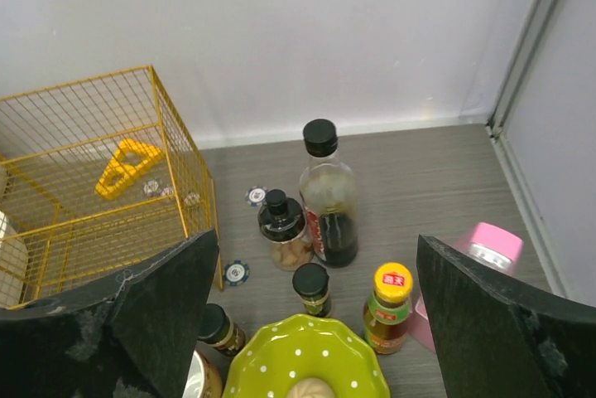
I'm about to grab the black cap located at [319, 130]. How wide is it in cm?
3.0

Say which is more distant from the camera: the small sauce bottle located at [221, 333] or the black cap located at [319, 130].
small sauce bottle

